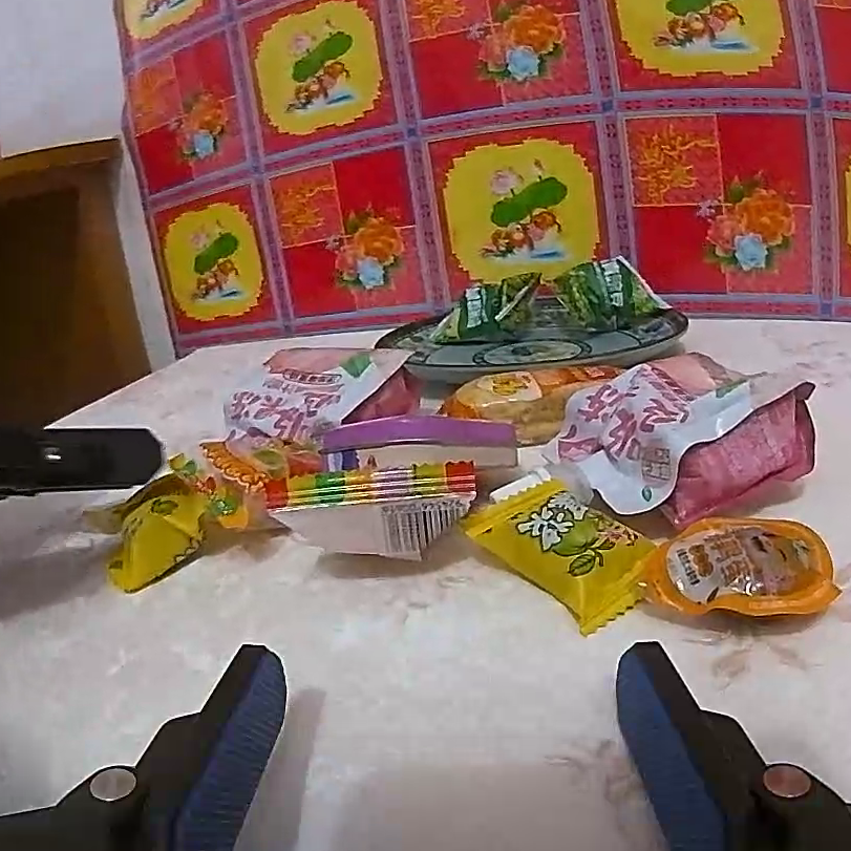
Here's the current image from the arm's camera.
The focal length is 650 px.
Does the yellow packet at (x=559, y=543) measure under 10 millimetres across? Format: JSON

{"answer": false}

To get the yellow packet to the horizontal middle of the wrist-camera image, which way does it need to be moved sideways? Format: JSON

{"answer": "left"}

